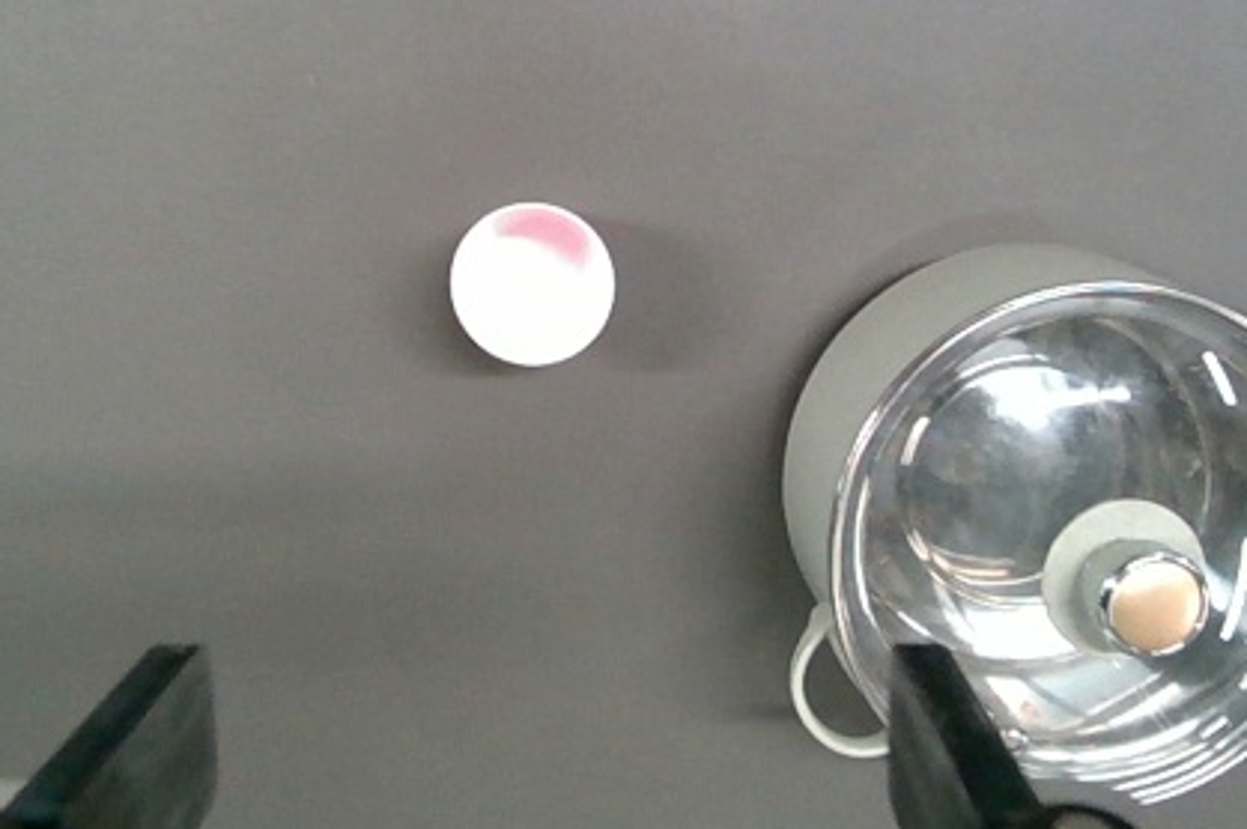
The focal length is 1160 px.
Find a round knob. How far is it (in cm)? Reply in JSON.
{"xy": [1156, 594], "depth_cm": 45.5}
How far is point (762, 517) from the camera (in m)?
0.645
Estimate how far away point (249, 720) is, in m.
0.655
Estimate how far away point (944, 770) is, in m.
0.122
